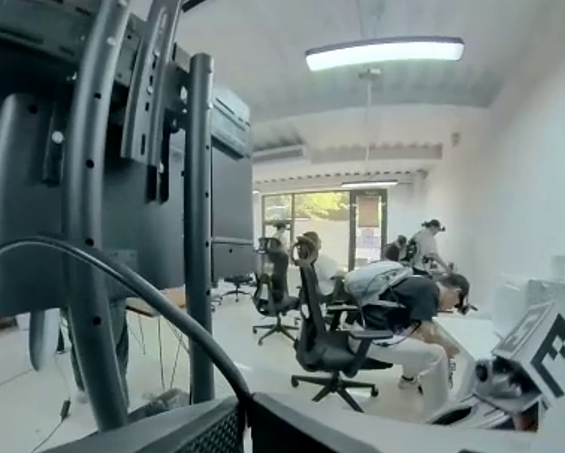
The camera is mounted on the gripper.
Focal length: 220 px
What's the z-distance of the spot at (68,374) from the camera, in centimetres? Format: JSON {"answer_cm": 115.9}
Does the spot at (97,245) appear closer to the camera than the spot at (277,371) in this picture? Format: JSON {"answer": true}
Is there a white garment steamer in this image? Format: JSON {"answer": false}
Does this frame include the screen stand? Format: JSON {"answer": true}
